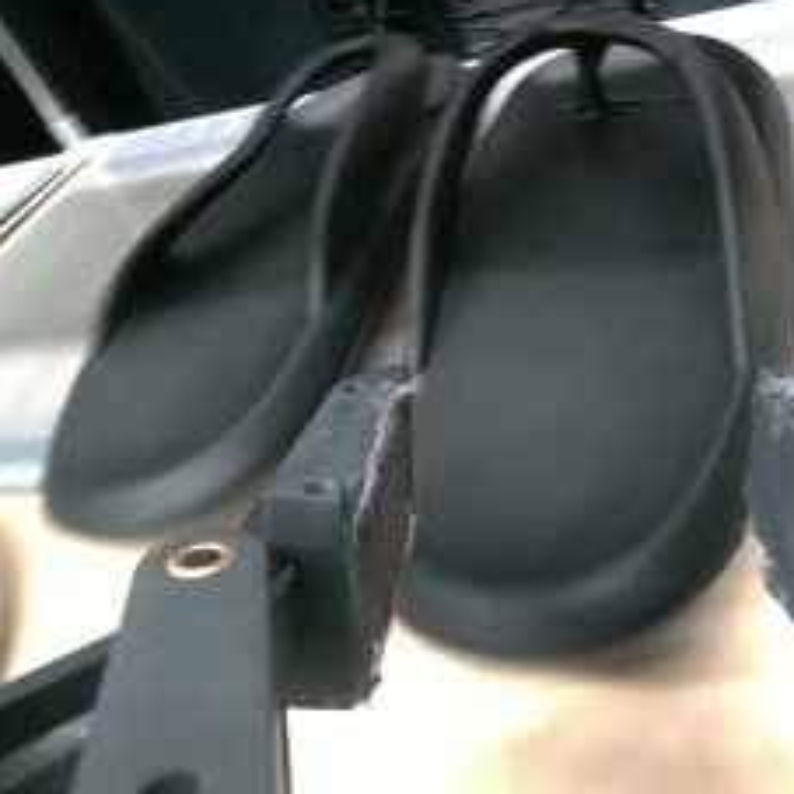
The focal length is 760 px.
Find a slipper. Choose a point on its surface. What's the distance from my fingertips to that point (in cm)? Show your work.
Where the fingertips would meet: at (572, 417), depth ≈ 11.2 cm
Slipper: at (603, 232), depth ≈ 21.4 cm
Ahead = object depth - fingertip depth = 21.4 - 11.2 = 10.2 cm
Right of the fingertips ≈ 1.7 cm
Down from the fingertips ≈ -4.6 cm
Total distance = √(ahead² + right² + down²) = √(10.2² + 1.7² + (-4.6)²) = 11.3 cm
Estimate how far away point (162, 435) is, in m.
0.199
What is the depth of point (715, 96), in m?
0.195
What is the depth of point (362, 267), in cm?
23.4
